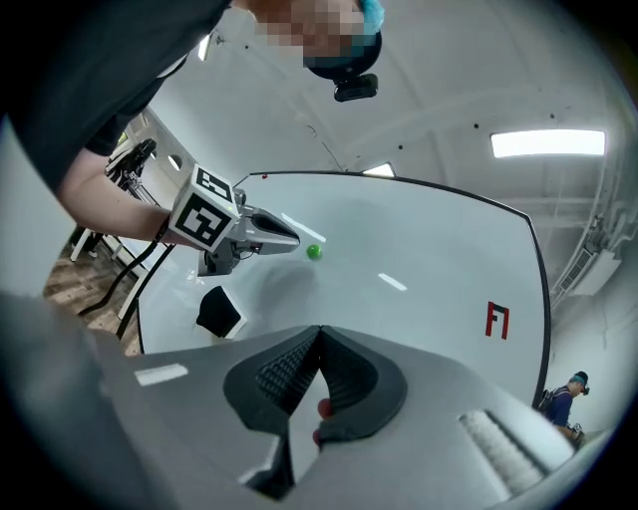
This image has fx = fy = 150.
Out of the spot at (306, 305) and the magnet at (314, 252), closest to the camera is the spot at (306, 305).
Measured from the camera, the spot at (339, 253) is 0.298 m away.
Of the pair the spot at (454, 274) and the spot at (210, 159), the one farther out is the spot at (210, 159).
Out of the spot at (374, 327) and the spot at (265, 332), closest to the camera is the spot at (374, 327).
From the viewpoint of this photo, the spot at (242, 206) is 0.214 m away.
